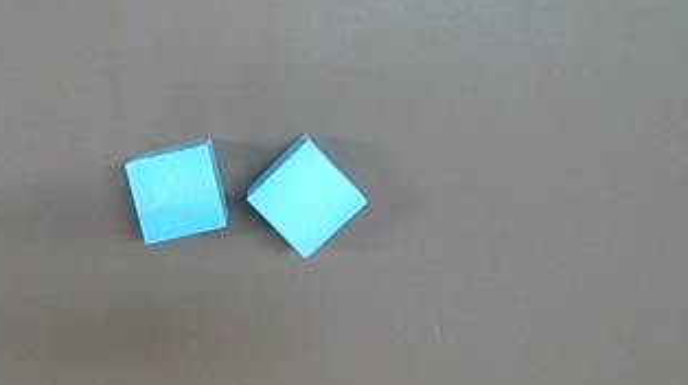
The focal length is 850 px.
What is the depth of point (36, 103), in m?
0.650
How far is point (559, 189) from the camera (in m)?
0.636
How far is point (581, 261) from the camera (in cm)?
64.4
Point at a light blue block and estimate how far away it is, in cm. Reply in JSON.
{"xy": [305, 197], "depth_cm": 59.7}
